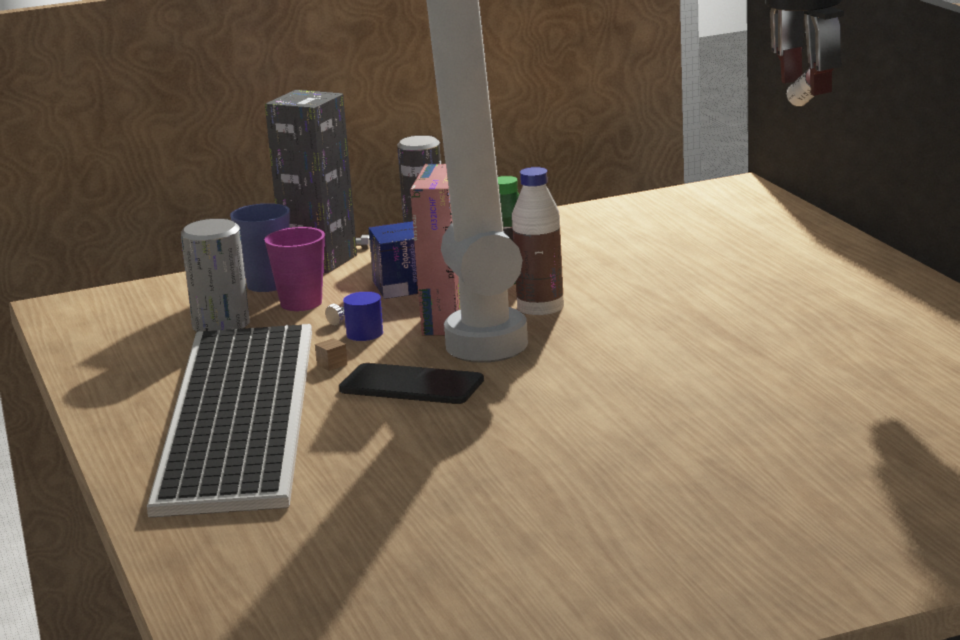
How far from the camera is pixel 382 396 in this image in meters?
1.98

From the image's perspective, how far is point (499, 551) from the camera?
5.440ft

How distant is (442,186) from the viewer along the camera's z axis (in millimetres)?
2079

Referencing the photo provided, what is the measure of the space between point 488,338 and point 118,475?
1.405ft

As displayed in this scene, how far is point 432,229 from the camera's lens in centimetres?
209.1

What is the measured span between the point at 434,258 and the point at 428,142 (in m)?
0.32

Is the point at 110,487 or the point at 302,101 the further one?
the point at 302,101

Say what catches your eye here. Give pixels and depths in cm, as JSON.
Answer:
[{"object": "cup", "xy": [254, 241], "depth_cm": 227.3}, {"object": "cylinder", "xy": [363, 316], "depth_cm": 212.6}]

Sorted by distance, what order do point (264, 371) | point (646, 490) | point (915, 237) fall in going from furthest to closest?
point (915, 237) > point (264, 371) > point (646, 490)

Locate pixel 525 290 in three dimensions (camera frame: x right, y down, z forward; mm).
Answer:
(52, -34, 2173)

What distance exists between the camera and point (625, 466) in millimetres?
1799

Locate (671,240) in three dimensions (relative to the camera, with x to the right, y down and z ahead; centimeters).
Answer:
(23.9, -9.9, 239.0)

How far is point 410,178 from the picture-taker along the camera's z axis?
2.39 meters

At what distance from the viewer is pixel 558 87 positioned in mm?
2772

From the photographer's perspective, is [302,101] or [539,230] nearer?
[539,230]

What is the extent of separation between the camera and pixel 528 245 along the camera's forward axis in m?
2.15

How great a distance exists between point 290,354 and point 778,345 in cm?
52.5

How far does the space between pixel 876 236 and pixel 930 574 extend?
2.758 feet
